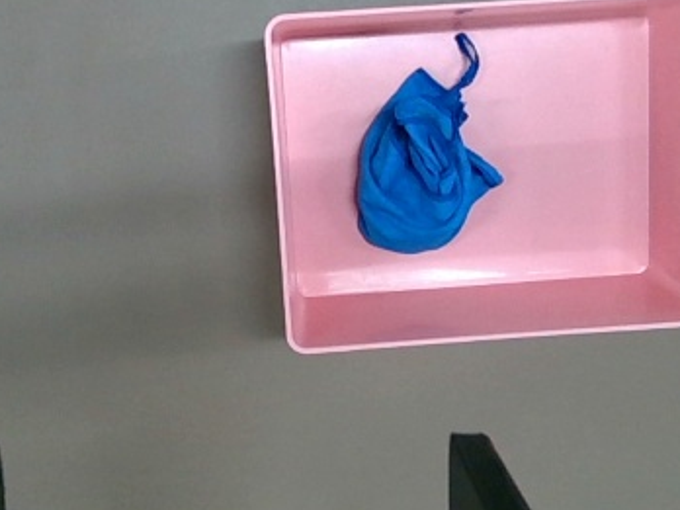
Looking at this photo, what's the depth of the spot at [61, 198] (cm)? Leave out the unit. 60.4
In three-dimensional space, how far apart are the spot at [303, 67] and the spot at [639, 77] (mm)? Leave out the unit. 271
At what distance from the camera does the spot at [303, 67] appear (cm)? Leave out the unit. 59.5
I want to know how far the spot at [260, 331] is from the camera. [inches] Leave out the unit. 25.4
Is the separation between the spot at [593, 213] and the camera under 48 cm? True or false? false
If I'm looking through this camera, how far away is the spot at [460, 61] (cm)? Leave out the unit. 60.1
